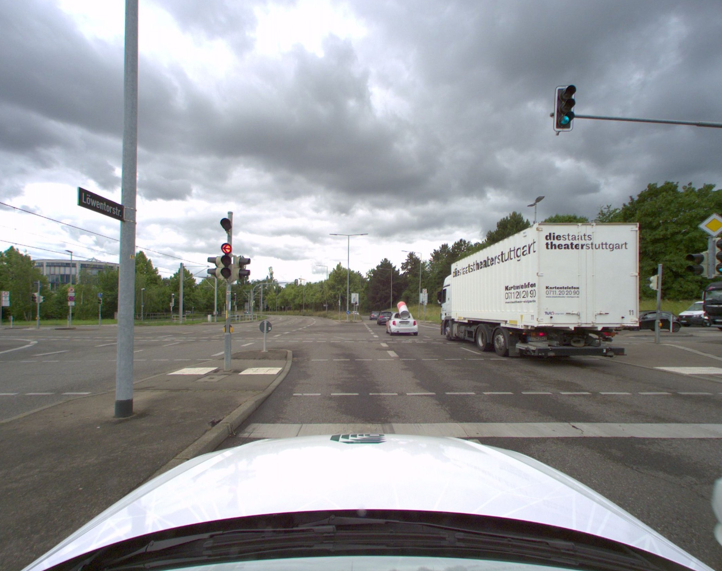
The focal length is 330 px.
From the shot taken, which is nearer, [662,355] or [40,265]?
[662,355]

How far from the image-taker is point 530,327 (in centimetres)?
872

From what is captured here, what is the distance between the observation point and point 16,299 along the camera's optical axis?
43438mm

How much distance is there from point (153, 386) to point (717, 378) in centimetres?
1164

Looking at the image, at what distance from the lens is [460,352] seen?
1158 centimetres

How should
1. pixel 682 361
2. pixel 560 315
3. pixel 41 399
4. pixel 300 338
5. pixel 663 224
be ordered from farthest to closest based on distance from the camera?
pixel 663 224
pixel 300 338
pixel 682 361
pixel 560 315
pixel 41 399

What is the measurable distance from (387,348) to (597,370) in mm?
6737

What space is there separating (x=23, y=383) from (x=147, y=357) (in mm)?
4066

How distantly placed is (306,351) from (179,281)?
66705mm

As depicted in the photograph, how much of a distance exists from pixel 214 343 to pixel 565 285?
14050 mm

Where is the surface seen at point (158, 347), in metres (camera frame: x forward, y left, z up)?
(13.99, 8.81, -2.66)

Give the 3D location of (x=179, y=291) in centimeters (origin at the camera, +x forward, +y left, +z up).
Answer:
(6694, 3729, -135)

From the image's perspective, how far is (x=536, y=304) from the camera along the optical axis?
8508mm

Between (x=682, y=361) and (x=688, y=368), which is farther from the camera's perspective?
(x=682, y=361)

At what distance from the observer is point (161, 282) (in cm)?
6382

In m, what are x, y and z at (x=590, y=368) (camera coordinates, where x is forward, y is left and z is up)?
(8.30, -5.73, -2.07)

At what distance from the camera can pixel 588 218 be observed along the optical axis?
8.28 m

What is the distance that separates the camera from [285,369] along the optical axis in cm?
830

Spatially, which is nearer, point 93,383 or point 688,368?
point 93,383

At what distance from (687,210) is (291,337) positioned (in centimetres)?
5213

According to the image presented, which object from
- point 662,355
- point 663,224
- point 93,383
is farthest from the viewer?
point 663,224

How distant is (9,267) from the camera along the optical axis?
170ft

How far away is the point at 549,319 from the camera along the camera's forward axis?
26.6 ft
